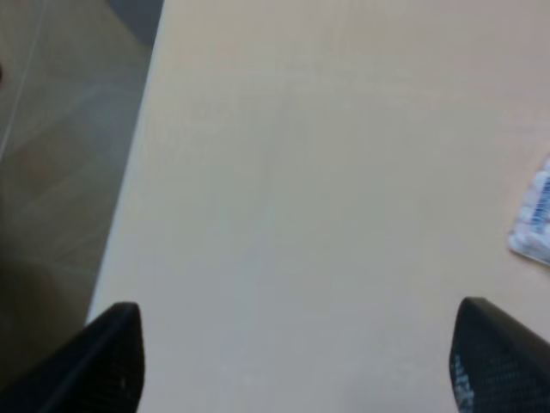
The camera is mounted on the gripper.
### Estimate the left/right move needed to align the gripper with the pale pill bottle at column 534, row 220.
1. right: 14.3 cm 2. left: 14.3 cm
1. right: 14.3 cm

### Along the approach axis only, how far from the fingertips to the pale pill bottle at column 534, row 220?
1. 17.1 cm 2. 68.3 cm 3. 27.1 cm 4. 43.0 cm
1. 17.1 cm

